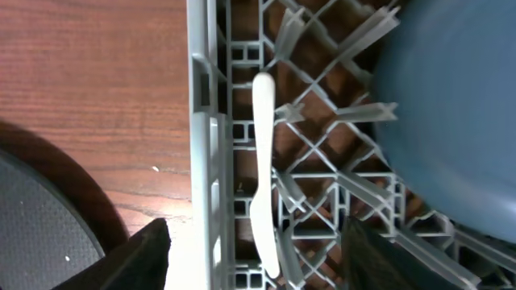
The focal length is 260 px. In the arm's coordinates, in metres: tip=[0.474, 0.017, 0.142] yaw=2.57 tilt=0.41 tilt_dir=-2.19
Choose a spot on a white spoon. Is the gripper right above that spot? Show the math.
White spoon: at (265, 185)
Where the gripper would land: (253, 178)
Error right in the image ≈ 0.010 m
Error up in the image ≈ -0.003 m
Image right, in the arm's axes = (cos(yaw), sin(yaw)) = (cos(2.57), sin(2.57)) = (-0.841, 0.541)
Image up, in the arm's axes = (-sin(yaw), cos(yaw)) = (-0.541, -0.841)
Move = error right · image right + error up · image up = 0.010 · (-0.841, 0.541) + (-0.003) · (-0.541, -0.841) = (-0.007, 0.008) m
Goal = tip + move = (0.474, 0.017) + (-0.007, 0.008) = (0.467, 0.025) m
Length of the move = √((-0.007)² + 0.008²) = 0.011 m
Lined up (within 0.02 m)? 0.011 < 0.02, so yes
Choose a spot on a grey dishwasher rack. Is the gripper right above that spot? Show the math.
Grey dishwasher rack: at (202, 121)
Where the gripper would land: (253, 178)
Error right in the image ≈ -0.028 m
Error up in the image ≈ 0.045 m
Image right, in the arm's axes = (cos(yaw), sin(yaw)) = (cos(2.57), sin(2.57)) = (-0.841, 0.541)
Image up, in the arm's axes = (-sin(yaw), cos(yaw)) = (-0.541, -0.841)
Move = error right · image right + error up · image up = -0.028 · (-0.841, 0.541) + 0.045 · (-0.541, -0.841) = (-0.001, -0.053) m
Goal = tip + move = (0.474, 0.017) + (-0.001, -0.053) = (0.473, -0.036) m
Length of the move = √((-0.001)² + (-0.053)²) = 0.053 m
Lined up (within 0.02 m)? 0.053 ≥ 0.02, so no
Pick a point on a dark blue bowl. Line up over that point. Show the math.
Dark blue bowl: at (451, 105)
Where the gripper would land: (253, 178)
Error right in the image ≈ 0.110 m
Error up in the image ≈ 0.055 m
Image right, in the arm's axes = (cos(yaw), sin(yaw)) = (cos(2.57), sin(2.57)) = (-0.841, 0.541)
Image up, in the arm's axes = (-sin(yaw), cos(yaw)) = (-0.541, -0.841)
Move = error right · image right + error up · image up = 0.110 · (-0.841, 0.541) + 0.055 · (-0.541, -0.841) = (-0.122, 0.013) m
Goal = tip + move = (0.474, 0.017) + (-0.122, 0.013) = (0.352, 0.030) m
Length of the move = √((-0.122)² + 0.013²) = 0.123 m
Already lined up (within 0.02 m)? 0.123 ≥ 0.02, so no
